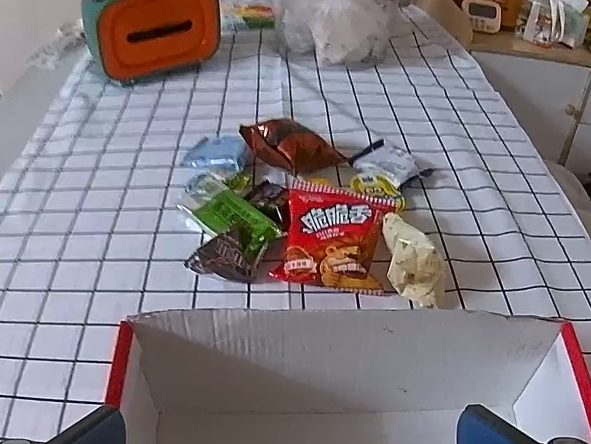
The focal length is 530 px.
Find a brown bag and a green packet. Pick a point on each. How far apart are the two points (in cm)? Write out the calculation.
Brown bag: at (288, 142), depth ~ 52.6 cm
Green packet: at (227, 214), depth ~ 49.2 cm
Offset across the image ~ 9.8 cm
Depth offset = 52.6 - 49.2 = 3.4 cm
Total distance = sqrt(offset across the image**2 + depth offset**2) = sqrt(9.8**2 + 3.4**2) = 10.4 cm
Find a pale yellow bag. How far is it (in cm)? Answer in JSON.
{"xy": [411, 261], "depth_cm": 42.4}
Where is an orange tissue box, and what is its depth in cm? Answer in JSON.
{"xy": [157, 29], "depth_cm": 67.9}
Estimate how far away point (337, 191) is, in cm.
49.0
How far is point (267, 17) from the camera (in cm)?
89.1
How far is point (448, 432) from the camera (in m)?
0.365
